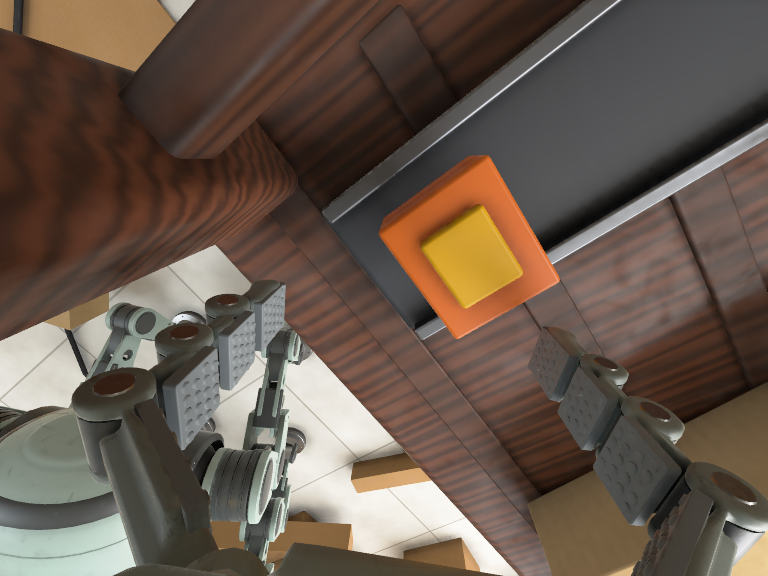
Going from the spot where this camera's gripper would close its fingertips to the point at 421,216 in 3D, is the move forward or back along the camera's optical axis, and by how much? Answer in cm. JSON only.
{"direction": "back", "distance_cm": 2.5}

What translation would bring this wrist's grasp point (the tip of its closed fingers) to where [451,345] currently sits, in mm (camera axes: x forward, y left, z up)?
(105, -41, -28)

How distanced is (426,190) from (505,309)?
6.1 cm

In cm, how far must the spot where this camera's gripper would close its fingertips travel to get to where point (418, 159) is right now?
9.4

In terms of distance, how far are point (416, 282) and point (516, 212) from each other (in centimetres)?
4.7

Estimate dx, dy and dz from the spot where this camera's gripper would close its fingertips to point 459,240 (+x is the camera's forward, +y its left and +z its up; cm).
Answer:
(-2.6, -1.7, 3.5)

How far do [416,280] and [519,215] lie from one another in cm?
4.7

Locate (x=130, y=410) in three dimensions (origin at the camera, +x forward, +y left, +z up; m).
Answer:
(0.069, 0.055, -0.026)

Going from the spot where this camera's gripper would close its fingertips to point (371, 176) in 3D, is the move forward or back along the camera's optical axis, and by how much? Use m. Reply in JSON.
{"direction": "forward", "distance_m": 0.025}

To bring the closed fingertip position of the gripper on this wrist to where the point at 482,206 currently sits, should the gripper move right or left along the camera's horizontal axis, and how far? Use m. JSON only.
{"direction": "right", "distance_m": 0.024}

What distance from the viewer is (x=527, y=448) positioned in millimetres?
287

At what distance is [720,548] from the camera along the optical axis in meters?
0.067

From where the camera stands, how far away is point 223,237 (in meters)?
0.176

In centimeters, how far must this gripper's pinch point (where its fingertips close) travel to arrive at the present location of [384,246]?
6.6

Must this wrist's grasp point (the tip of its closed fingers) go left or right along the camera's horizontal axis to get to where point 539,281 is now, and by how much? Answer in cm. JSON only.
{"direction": "right", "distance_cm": 5.1}

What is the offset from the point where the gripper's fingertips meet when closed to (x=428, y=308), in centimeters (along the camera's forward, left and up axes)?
(6.3, -1.7, 0.4)

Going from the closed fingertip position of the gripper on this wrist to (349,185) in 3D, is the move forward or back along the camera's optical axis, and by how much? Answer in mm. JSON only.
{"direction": "forward", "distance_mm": 64}

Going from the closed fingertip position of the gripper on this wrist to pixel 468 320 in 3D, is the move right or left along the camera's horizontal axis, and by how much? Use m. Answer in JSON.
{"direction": "right", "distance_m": 0.025}

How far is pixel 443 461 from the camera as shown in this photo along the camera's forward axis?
11.79 inches

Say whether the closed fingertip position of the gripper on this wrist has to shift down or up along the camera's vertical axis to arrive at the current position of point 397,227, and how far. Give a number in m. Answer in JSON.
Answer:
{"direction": "up", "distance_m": 0.041}
